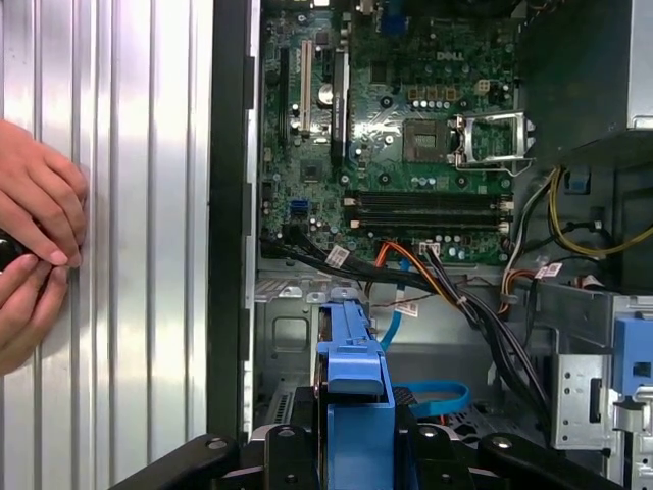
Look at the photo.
Operator: Using depth, how far is the surface at column 168, row 72 from the surface at column 187, row 370 (inches)?
Robot: 12.1 inches
Operator: how far away is the surface at column 501, row 177 from the surface at column 187, row 91
I need it in inches.
Robot: 12.9 inches
Operator: For this image, determine the depth of the surface at column 481, row 154. I need it in inches.
Robot: 15.4 inches
Operator: Quick one: depth of the surface at column 168, row 72 (inches)?
Robot: 16.3 inches
Operator: please estimate depth for the surface at column 187, row 370
I need it in inches.
Robot: 16.5 inches
Operator: I want to know how far the surface at column 501, row 177 is from the camera. I need it in inches.
Robot: 15.5 inches
Operator: How far back from the lens is the surface at column 187, row 91 (inches)?
Robot: 16.3 inches
